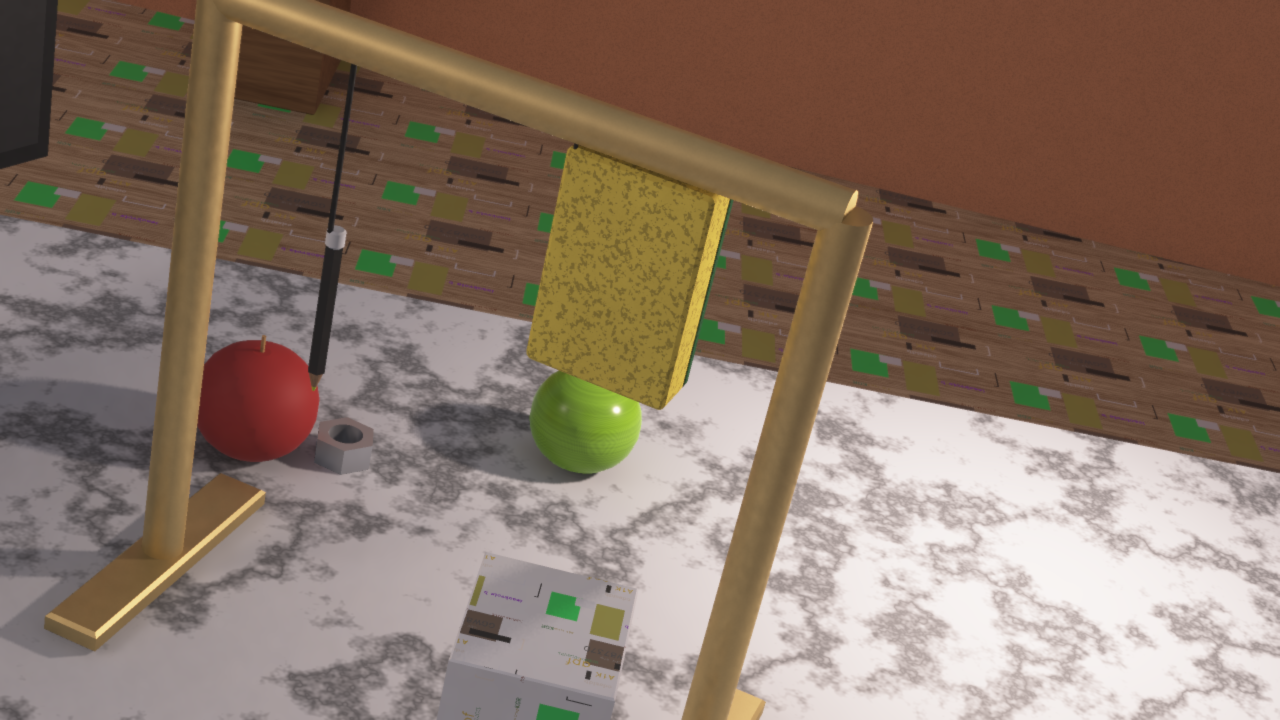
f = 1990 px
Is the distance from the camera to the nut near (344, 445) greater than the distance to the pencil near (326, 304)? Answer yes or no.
yes
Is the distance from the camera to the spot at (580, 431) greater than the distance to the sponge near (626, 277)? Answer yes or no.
yes
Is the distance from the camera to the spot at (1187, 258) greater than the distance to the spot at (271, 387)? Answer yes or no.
yes
